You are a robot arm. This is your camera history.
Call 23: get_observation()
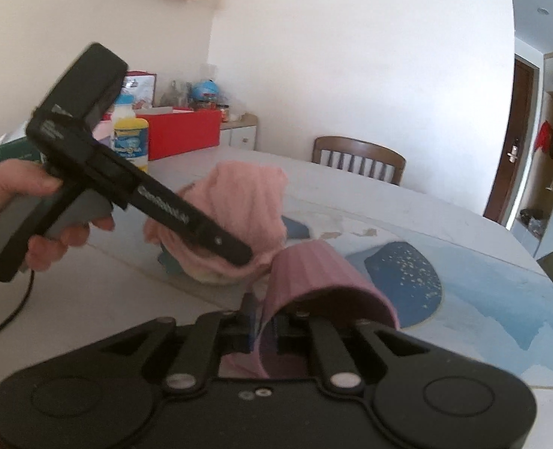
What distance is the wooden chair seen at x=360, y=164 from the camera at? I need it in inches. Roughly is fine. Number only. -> 52
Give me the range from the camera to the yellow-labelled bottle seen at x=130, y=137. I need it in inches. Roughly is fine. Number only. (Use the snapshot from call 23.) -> 16
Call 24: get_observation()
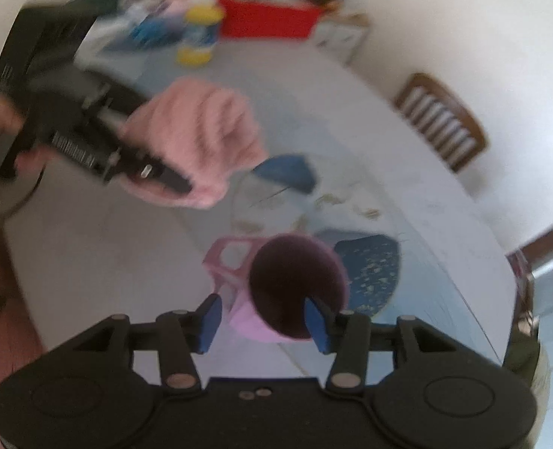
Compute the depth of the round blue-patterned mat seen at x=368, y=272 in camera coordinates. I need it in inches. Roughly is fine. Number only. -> 14
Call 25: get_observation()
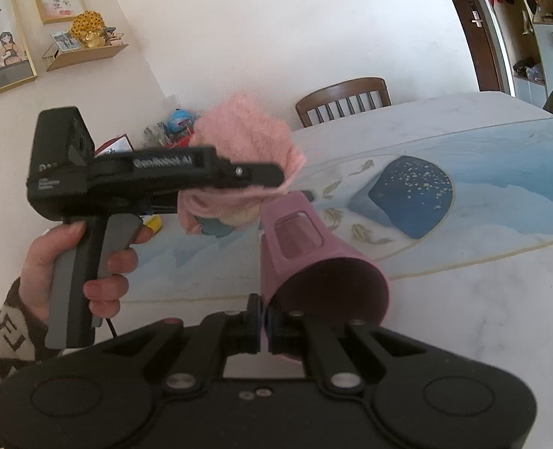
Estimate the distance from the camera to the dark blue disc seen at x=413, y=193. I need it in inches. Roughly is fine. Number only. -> 11
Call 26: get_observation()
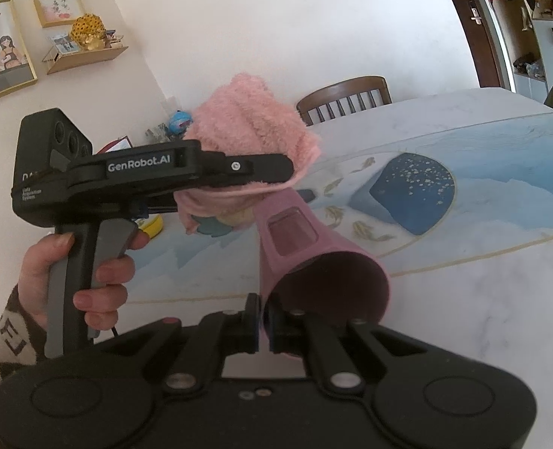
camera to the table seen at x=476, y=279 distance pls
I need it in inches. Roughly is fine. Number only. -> 6
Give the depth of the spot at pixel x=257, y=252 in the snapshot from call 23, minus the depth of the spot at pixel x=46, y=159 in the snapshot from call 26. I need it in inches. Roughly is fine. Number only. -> 3
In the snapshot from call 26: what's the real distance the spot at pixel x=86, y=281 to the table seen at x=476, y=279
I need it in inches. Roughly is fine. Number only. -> 10
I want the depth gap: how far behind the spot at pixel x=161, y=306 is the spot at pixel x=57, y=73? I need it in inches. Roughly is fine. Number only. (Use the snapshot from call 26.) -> 19
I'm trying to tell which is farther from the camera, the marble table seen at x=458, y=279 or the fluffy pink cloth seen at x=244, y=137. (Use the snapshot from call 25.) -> fluffy pink cloth
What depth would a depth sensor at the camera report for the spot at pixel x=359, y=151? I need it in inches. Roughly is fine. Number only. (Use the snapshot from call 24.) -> 18
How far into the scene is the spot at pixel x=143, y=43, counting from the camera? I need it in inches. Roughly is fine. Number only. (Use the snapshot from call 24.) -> 17
